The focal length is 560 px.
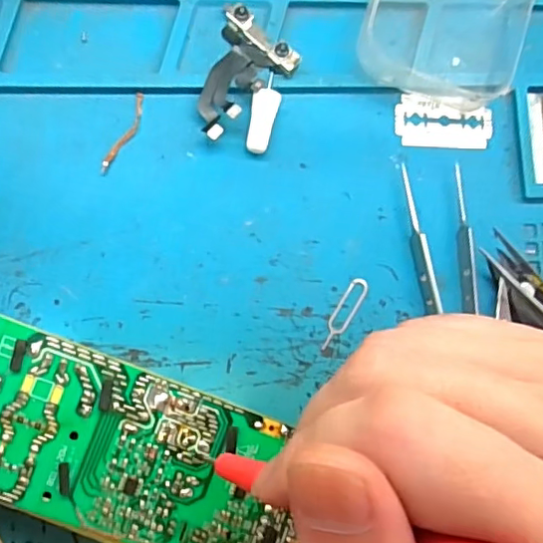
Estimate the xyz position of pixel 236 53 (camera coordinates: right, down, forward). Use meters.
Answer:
(-0.016, -0.084, 0.233)

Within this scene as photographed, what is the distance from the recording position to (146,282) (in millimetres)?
213

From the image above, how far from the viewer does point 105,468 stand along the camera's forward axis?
174 millimetres

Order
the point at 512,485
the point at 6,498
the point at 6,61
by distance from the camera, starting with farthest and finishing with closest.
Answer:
1. the point at 6,61
2. the point at 6,498
3. the point at 512,485

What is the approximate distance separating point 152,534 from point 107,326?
78mm

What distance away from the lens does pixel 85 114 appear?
21.8cm

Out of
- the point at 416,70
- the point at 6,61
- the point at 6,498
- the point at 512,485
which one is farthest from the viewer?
the point at 416,70

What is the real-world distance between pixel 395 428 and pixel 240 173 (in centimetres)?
14.6

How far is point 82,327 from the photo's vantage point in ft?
0.665

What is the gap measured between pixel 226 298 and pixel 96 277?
2.01 inches

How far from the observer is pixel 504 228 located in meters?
0.250

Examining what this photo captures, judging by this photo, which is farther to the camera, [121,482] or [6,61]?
[6,61]

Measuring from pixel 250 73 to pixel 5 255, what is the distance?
119mm

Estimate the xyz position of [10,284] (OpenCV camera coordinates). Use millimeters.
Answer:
(-98, 5, 200)

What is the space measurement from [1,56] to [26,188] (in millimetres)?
50

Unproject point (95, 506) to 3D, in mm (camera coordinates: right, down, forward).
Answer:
(-59, 78, 171)

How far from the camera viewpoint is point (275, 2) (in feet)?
0.789

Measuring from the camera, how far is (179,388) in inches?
7.27

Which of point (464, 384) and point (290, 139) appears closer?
point (464, 384)

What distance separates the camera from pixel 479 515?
9.8 cm

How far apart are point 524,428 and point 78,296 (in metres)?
0.156

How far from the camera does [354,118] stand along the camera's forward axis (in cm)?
24.5

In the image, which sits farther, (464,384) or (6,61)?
(6,61)
